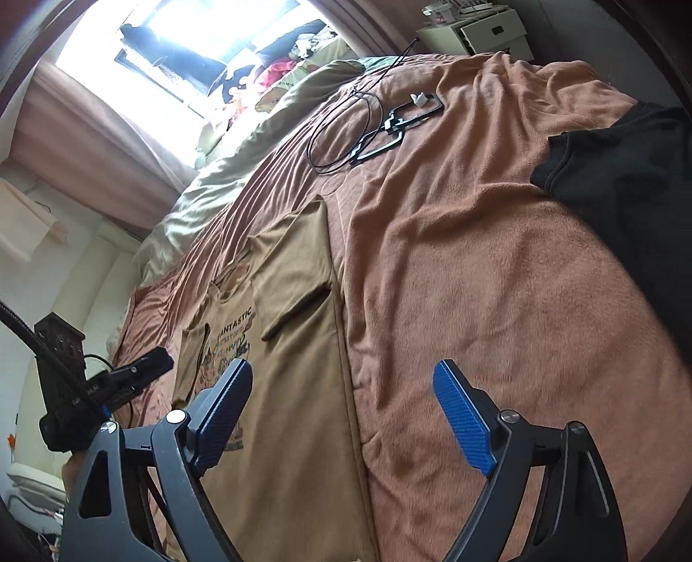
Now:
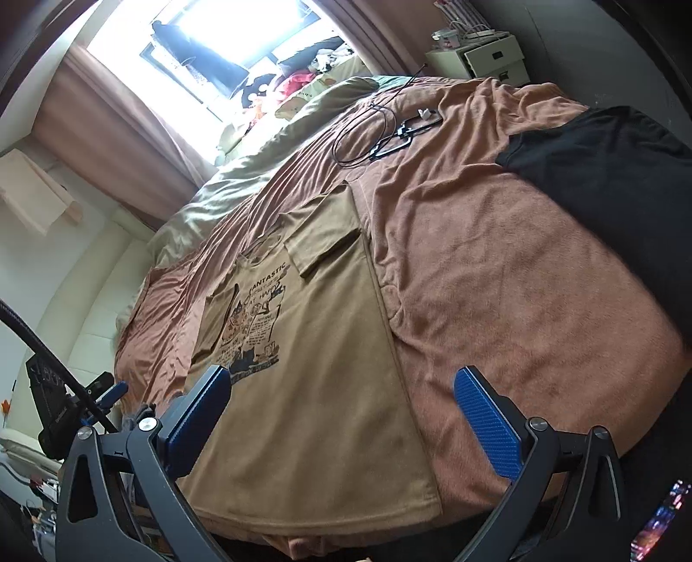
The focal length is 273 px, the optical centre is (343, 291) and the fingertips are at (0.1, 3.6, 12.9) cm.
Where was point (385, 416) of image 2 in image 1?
out of view
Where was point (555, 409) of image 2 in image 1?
out of view
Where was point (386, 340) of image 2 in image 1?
[355, 470]
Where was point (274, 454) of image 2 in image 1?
[248, 546]
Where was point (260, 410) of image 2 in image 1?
[232, 494]
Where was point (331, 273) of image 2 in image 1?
[295, 347]
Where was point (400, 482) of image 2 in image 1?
out of view
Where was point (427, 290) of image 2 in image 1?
[417, 415]
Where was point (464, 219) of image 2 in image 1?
[483, 289]
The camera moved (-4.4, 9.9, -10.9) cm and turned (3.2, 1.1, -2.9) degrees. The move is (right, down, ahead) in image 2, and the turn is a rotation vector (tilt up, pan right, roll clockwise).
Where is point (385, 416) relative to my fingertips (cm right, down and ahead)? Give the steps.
Match in image 1: out of view, so can't triangulate
Estimated depth: about 22.8 cm
Right of the camera: about 3.8 cm
Down from the camera: about 11.4 cm
Offset = (right, down, depth) - fingertips = (3.8, 11.4, 22.8) - (0.1, 3.6, 12.9) = (3.7, 7.8, 9.9) cm
If I closed now, would that point be between the fingertips? no
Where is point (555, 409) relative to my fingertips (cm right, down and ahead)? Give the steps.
Match in image 1: out of view, so can't triangulate
Estimated depth: about 14.5 cm
Right of the camera: about 16.1 cm
Down from the camera: about 9.0 cm
Offset = (right, down, depth) - fingertips = (16.1, 9.0, 14.5) - (0.1, 3.6, 12.9) = (16.0, 5.4, 1.6) cm
If I closed now, would that point be between the fingertips? no
